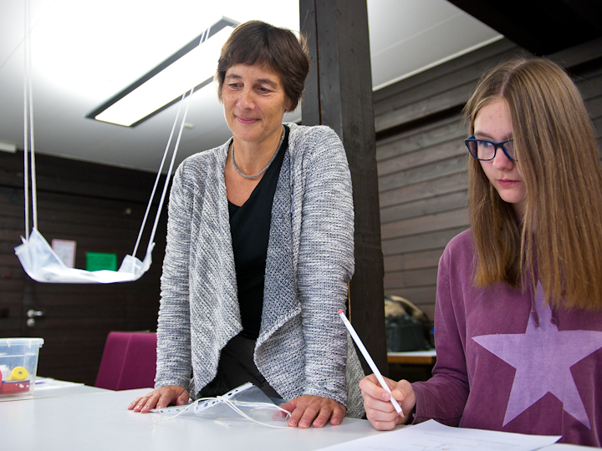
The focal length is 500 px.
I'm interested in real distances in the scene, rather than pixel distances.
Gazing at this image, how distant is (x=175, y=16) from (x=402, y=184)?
200 centimetres

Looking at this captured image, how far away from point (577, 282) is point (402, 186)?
312 cm

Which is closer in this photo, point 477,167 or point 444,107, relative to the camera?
point 477,167

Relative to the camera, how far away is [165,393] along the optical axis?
1.01 metres

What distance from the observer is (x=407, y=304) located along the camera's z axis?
127 inches

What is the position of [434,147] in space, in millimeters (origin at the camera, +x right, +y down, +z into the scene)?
(973, -571, 3647)

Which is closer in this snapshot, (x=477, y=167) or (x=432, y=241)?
(x=477, y=167)

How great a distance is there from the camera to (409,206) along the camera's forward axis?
12.3ft

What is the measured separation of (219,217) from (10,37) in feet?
9.56

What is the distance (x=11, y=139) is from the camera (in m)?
4.92

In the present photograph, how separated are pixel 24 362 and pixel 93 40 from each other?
2438 mm

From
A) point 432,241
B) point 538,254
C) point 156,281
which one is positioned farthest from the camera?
point 156,281

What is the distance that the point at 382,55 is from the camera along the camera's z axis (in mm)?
3504

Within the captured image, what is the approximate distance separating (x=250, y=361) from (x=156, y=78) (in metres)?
3.04

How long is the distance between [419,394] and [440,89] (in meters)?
3.16

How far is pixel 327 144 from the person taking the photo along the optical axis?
1076mm

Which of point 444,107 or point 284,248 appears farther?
point 444,107

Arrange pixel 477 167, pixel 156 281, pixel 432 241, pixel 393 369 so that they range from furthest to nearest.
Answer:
pixel 156 281, pixel 432 241, pixel 393 369, pixel 477 167

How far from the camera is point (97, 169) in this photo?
5742 mm

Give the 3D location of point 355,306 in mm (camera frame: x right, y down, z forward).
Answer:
(154, 228, 1406)

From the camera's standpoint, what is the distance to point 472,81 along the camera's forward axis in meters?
3.42

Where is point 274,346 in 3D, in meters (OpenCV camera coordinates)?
(-0.05, 0.24, 0.97)

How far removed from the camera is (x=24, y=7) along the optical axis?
111 inches
